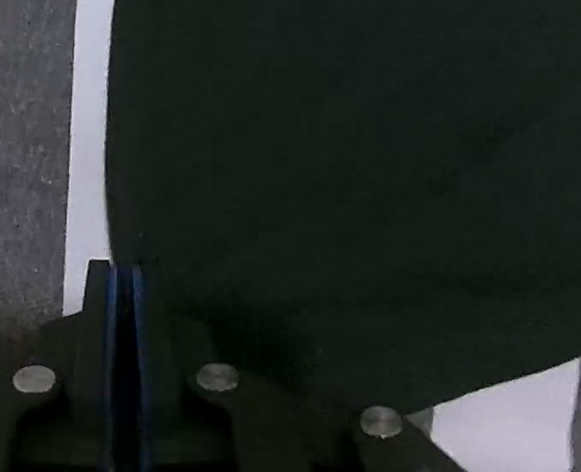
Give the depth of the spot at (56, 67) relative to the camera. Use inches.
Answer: approximately 4.4 inches
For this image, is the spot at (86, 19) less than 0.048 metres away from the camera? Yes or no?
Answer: no
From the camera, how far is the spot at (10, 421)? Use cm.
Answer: approximately 6.4 centimetres
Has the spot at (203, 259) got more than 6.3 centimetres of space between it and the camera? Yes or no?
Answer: yes
